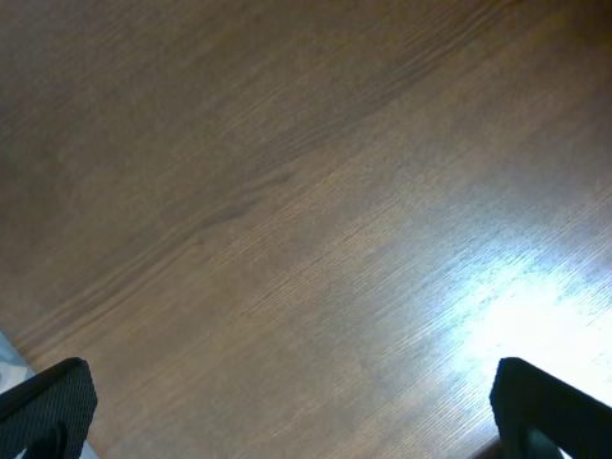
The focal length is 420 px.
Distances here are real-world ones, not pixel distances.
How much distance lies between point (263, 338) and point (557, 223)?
11.48 inches

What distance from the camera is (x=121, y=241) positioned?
361 mm

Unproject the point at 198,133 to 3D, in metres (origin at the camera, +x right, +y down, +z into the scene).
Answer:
(-0.096, -0.086, 0.365)

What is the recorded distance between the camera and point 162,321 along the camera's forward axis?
365 mm

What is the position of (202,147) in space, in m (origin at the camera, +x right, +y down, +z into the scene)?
(-0.093, -0.073, 0.365)

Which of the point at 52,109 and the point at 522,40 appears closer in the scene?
the point at 52,109

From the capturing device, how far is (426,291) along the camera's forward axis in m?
0.384

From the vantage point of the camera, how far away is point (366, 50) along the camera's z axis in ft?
1.232

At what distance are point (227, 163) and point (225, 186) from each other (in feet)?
0.068

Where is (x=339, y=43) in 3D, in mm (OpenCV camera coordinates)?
(30, -167, 374)

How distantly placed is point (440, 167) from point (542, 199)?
101mm

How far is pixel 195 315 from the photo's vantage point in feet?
1.205

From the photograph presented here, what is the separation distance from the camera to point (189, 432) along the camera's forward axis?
14.53 inches

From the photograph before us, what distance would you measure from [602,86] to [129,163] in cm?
43.9

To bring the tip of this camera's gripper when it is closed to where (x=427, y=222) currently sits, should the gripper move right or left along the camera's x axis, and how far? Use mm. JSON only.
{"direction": "right", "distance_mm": 115}

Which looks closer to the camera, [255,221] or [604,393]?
[255,221]

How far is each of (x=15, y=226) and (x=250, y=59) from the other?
25.7cm

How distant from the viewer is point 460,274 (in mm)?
386

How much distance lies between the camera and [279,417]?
0.375 metres

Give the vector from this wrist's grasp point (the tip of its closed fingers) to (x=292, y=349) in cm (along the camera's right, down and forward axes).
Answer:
(-0.8, 7.5, 28.0)

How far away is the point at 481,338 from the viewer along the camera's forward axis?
1.275ft

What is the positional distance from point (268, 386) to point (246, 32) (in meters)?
0.320

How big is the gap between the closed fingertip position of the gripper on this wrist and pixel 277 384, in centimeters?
30.0

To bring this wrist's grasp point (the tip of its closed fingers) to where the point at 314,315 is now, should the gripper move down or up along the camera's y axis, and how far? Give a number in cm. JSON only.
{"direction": "down", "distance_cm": 4.3}
